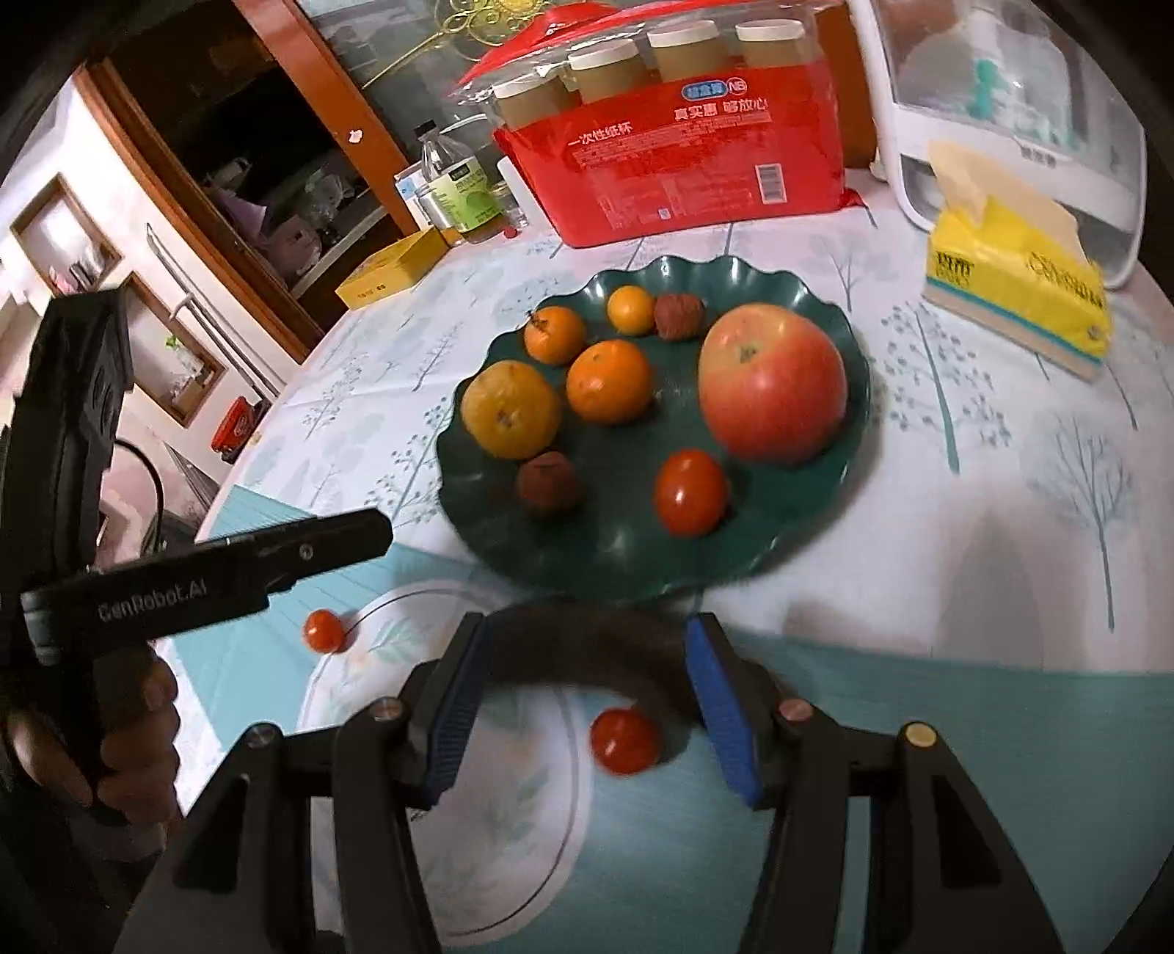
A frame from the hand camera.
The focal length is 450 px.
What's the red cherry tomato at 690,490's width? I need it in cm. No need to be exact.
3 centimeters
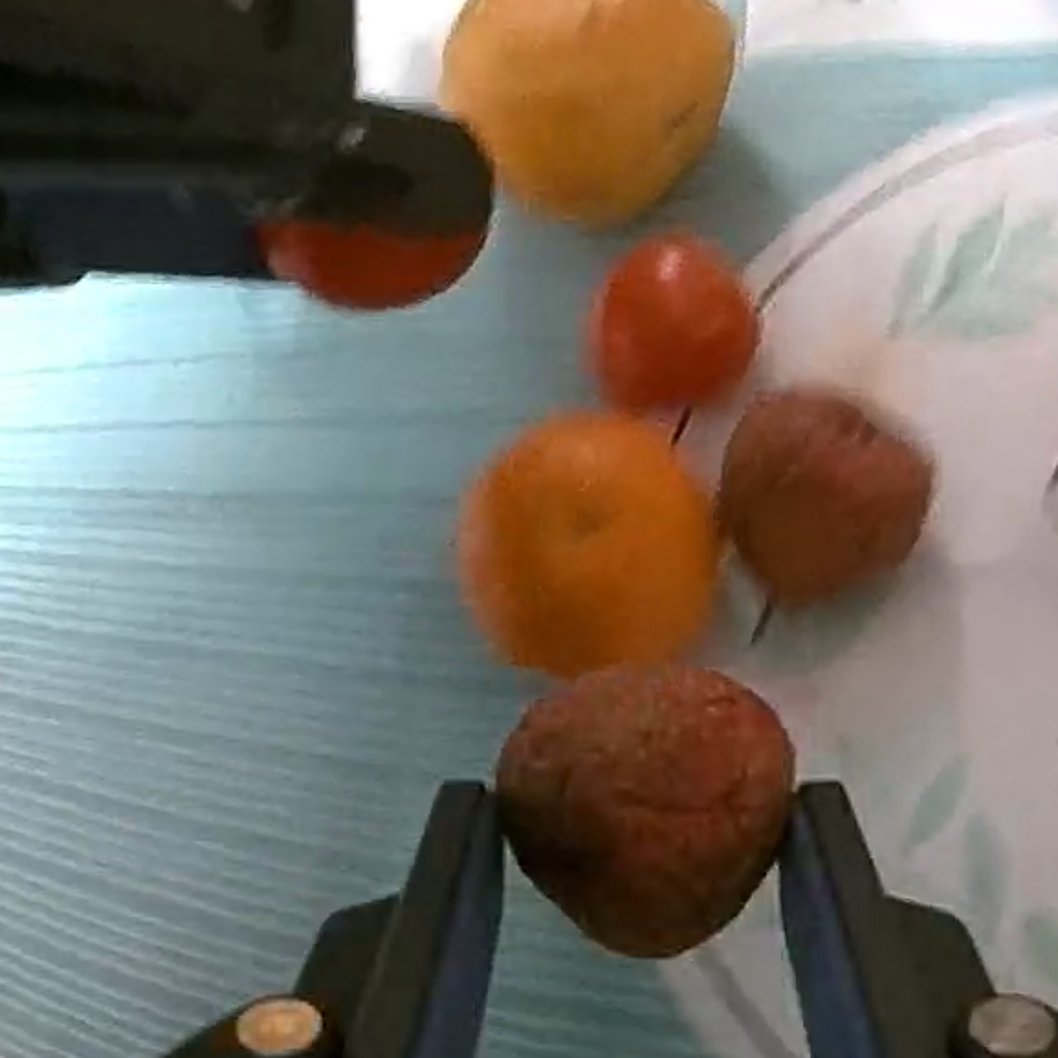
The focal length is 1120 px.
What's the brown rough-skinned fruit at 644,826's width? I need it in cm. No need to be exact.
3 centimeters
